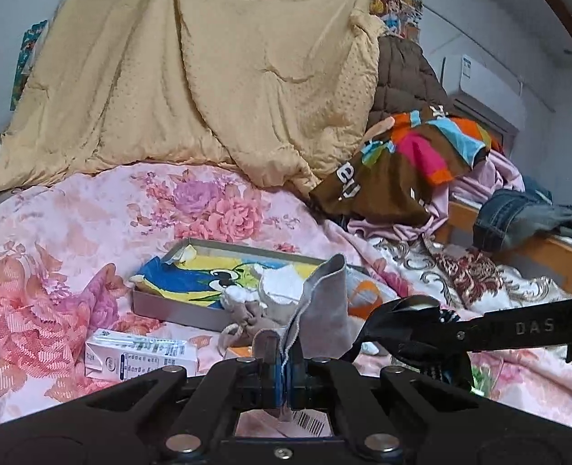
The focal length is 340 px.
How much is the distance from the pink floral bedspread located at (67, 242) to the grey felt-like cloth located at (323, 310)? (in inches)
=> 18.5 in.
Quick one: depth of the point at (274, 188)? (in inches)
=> 37.2 in.
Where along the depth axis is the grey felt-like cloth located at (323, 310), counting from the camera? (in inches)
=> 5.8 in.
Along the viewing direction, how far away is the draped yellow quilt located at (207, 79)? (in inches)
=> 40.5 in.
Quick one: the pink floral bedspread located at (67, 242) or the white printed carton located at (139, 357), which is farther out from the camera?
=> The pink floral bedspread.
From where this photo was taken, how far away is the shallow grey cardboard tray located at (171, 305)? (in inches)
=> 16.3 in.
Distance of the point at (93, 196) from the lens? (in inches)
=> 26.2 in.
